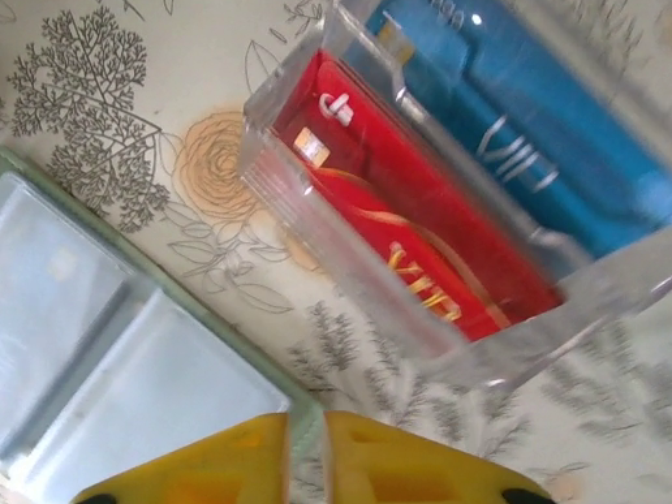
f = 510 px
If the camera pans right, will the holder at x=76, y=361 drift toward the middle of the frame?
[A] no
[B] yes
A
Which way does the holder at x=76, y=361 travel if it's shoved outward, away from the photo's middle, right or left?
[A] right
[B] left
B
With respect to the blue card at x=518, y=126, does a rightward slide of the gripper in the camera image move it toward it or away from it?
[A] away from it
[B] toward it
B
